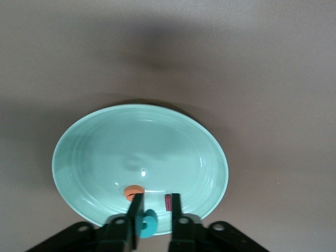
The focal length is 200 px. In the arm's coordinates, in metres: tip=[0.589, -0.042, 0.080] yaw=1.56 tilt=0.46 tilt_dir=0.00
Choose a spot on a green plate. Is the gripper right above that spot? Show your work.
Green plate: at (157, 147)
Going straight down, the gripper lands at: (159, 147)
Gap right in the picture: about -0.002 m
Gap up in the picture: about 0.000 m
Picture right, in the arm's axes = (cos(yaw), sin(yaw)) = (cos(1.56), sin(1.56)) = (0.011, 1.000)
Picture up, in the arm's axes = (-sin(yaw), cos(yaw)) = (-1.000, 0.011)
Move = gap right * picture right + gap up * picture up = -0.002 * (0.011, 1.000) + 0.000 * (-1.000, 0.011) = (0.000, -0.002) m
Goal = tip + move = (0.589, -0.042) + (0.000, -0.002) = (0.589, -0.044) m
Distance to move = sqrt(0.000^2 + (-0.002)^2) = 0.002 m
Lined up (within 0.02 m)? 0.002 < 0.02, so yes
